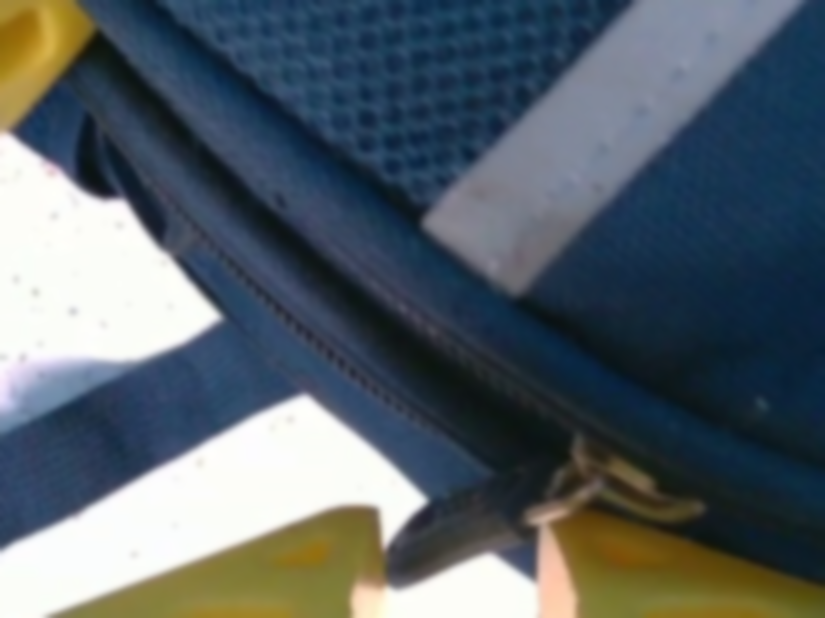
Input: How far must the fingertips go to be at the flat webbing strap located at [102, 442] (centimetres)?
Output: 14.1
